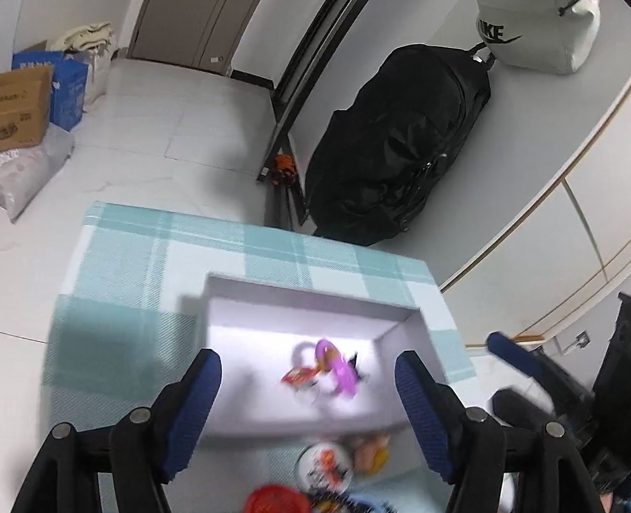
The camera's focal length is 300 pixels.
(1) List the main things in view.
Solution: Table with checked cloth, white box, small trinkets, bags, cartons, gripper jaws
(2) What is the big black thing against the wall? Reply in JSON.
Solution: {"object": "black bag"}
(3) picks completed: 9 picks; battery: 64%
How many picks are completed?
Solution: 9 picks have been completed.
(4) Who's farther from the camera here, the point at 194,426 or the shallow white box at pixel 408,324? Answer in a sentence.
Solution: Seen from the camera, of the point at 194,426 and the shallow white box at pixel 408,324 the further one is the shallow white box at pixel 408,324.
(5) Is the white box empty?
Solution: No, it has small items inside.
(6) Camera distance of the spot at pixel 324,467, in cm? Answer in a sentence.
Solution: The spot at pixel 324,467 is at a depth of 16.9 cm.
(7) From the viewpoint of this shot, is the teal checked tablecloth at pixel 125,291 under 30 cm away?
Solution: Yes
